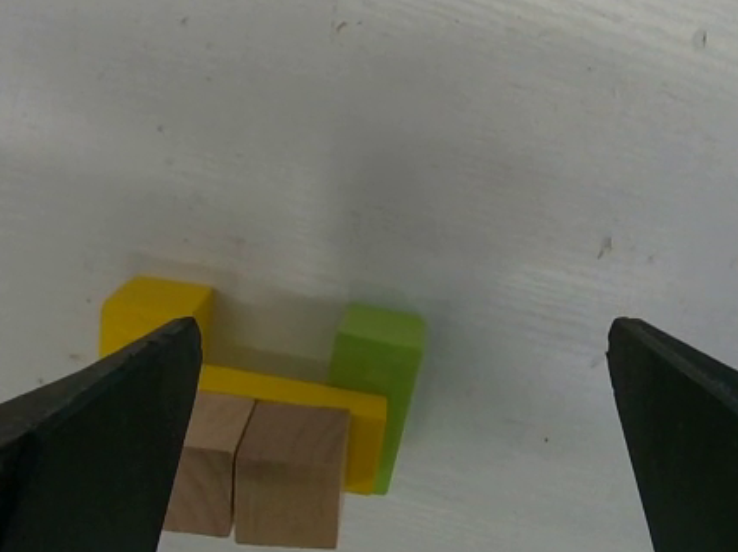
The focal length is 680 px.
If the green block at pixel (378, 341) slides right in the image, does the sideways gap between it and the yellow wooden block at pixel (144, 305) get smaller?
No.

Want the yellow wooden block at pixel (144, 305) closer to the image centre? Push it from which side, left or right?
Left.

